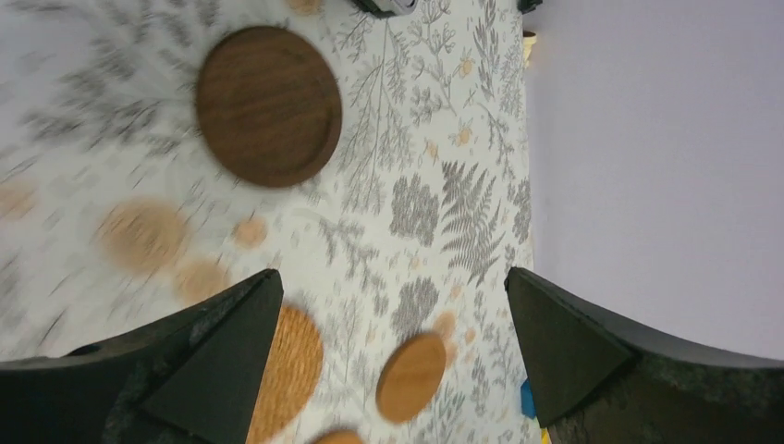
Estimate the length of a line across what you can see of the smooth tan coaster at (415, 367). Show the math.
Actual span ≈ 8.9 cm
Edges: (384, 417), (439, 336)
Span in pixels = √((439 - 384)² + (417 - 336)²) = 98 px
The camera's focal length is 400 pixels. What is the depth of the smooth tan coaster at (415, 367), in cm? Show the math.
Distance from the camera = focal length · actual span / span in pixels = 400 · 8.9 / 98 = 36.3 cm
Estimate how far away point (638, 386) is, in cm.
6.9
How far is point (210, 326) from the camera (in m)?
0.094
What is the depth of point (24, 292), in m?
0.172
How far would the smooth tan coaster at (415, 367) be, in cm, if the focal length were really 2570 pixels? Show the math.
Distance from the camera = focal length · actual span / span in pixels = 2570 · 8.9 / 98 = 233.4 cm
